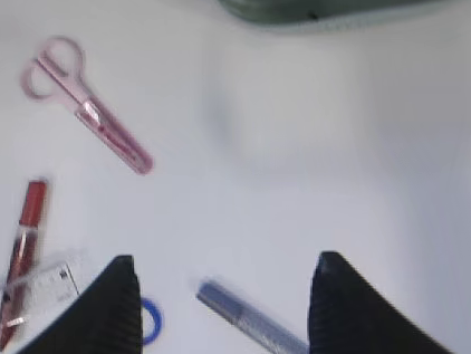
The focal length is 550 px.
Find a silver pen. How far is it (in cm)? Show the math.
Pixel: (268, 334)
Edge pixels: (252, 339), (267, 317)
Size in pixels = √((267 - 252)² + (339 - 317)²) = 27 px
Physical size ≈ 1.7 cm
Distance = focal length · physical size / size in pixels = 550 · 1.7 / 27 = 34.6 cm
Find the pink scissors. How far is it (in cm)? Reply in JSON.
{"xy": [70, 92], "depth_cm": 39.5}
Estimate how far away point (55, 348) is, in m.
0.081
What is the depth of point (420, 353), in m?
0.079
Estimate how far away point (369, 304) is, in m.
0.093
